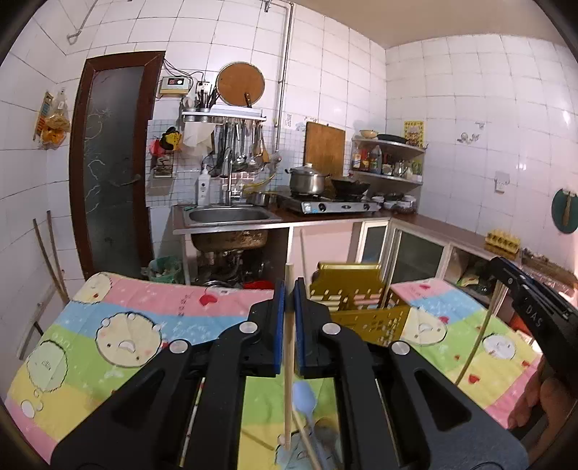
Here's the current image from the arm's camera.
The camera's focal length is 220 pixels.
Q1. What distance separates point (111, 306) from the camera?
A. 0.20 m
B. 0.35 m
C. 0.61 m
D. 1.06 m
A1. B. 0.35 m

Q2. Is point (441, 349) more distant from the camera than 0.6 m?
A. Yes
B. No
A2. B. No

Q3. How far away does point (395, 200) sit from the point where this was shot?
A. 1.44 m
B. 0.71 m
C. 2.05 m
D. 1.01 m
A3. C. 2.05 m

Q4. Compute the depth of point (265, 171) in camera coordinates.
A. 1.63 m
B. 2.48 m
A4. A. 1.63 m

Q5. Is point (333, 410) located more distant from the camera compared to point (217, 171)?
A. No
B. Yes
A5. A. No

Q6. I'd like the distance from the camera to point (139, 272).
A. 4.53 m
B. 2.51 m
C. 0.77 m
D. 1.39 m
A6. D. 1.39 m

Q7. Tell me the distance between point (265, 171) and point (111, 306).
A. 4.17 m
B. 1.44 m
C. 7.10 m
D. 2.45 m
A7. B. 1.44 m

